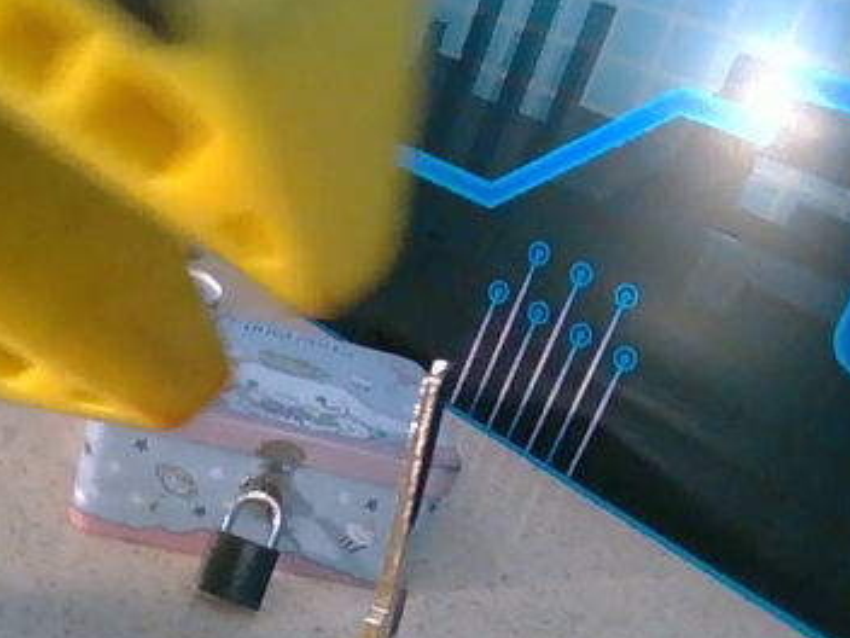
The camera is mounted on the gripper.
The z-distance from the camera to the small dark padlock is 16.5 inches.
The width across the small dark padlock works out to 1.1 inches.
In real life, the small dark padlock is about 2.2 inches long.
